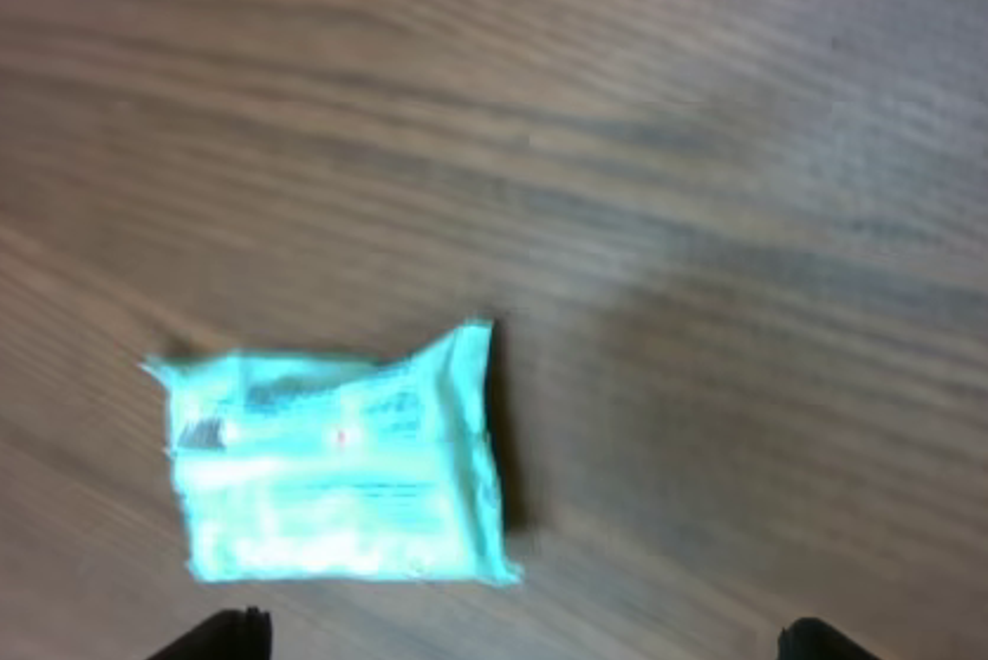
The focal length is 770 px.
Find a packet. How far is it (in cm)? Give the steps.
Position in the image: (327, 445)
Edge pixels: (320, 355), (343, 576)
Size in the image = √((343 - 320)² + (576 - 355)²) = 222 px
Real size ≈ 7.3 cm
Depth = focal length · real size / size in the image = 770 · 7.3 / 222 = 25.3 cm
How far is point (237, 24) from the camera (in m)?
0.247
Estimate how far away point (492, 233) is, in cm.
24.1
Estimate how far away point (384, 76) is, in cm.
23.9
